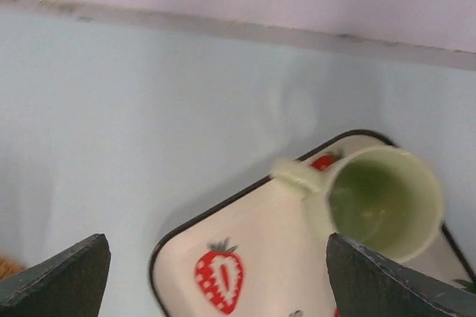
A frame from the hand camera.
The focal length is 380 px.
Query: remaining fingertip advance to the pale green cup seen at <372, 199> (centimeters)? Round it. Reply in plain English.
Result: The along-axis distance from the fingertips to the pale green cup seen at <372, 199> works out to 14 centimeters.
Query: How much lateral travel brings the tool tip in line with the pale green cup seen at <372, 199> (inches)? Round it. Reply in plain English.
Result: The side offset from the fingertips to the pale green cup seen at <372, 199> works out to 6 inches right.
